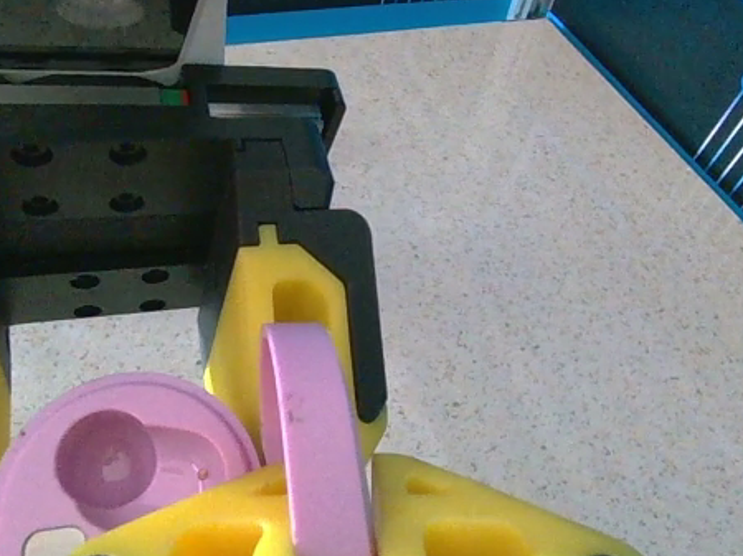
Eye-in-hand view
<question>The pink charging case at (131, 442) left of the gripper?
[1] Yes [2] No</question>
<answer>1</answer>
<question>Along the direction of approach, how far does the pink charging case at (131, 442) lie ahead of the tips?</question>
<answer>0.9 cm</answer>
